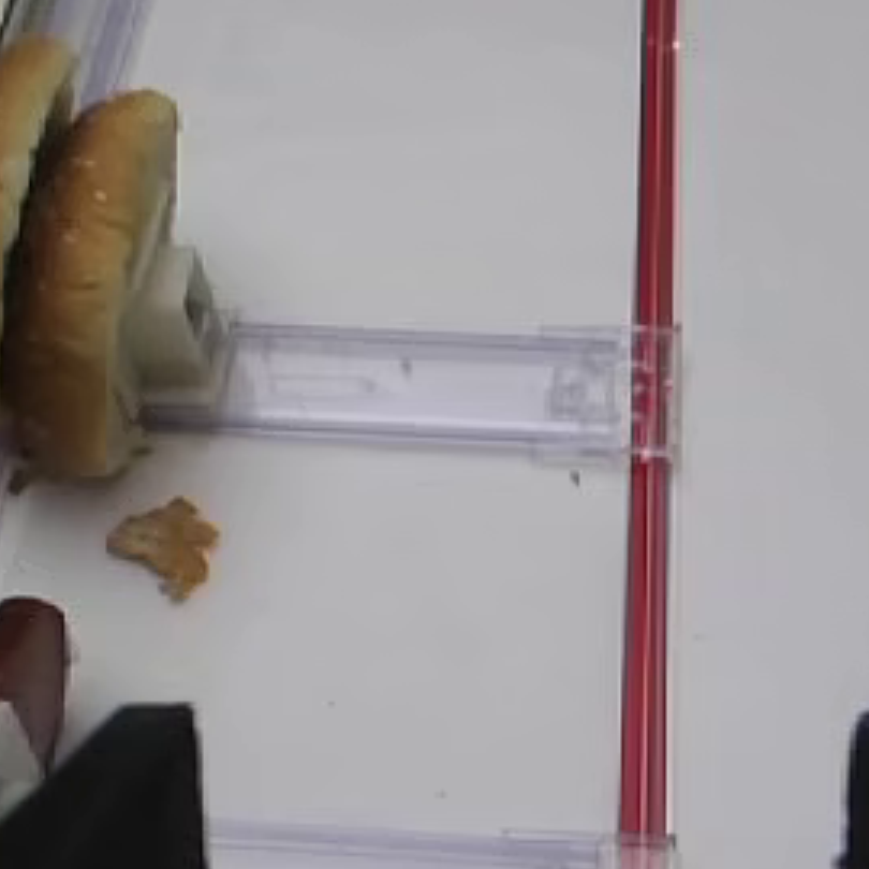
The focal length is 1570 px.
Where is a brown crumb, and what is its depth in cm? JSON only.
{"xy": [172, 539], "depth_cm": 37.4}
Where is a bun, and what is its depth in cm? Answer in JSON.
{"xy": [14, 107], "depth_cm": 32.4}
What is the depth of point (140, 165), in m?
0.34
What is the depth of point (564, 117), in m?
0.46
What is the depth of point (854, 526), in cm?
37.9
